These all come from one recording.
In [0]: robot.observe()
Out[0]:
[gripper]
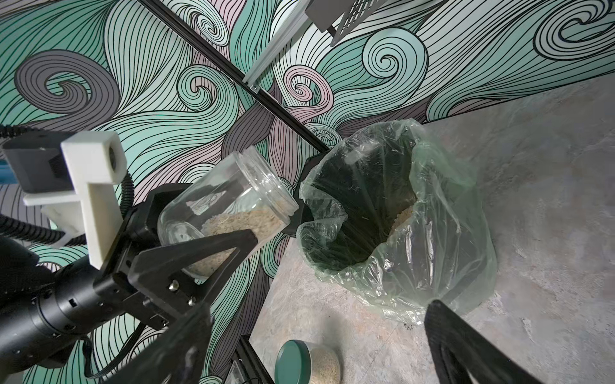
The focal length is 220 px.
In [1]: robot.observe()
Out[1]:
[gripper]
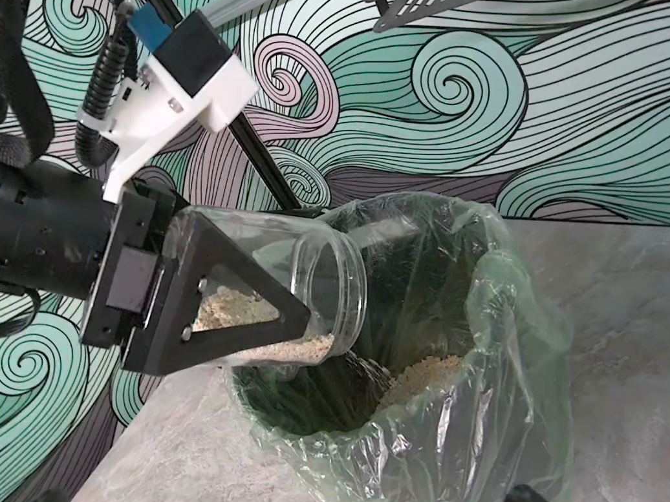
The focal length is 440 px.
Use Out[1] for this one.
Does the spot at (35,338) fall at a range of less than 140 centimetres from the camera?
Yes.
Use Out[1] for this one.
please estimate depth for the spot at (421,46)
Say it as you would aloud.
Fifty-seven centimetres.
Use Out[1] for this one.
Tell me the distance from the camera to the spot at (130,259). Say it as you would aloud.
Seventeen centimetres.
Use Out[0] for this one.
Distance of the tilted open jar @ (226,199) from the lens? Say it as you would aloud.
Eighteen centimetres.
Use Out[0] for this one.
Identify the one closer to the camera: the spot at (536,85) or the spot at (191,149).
The spot at (536,85).
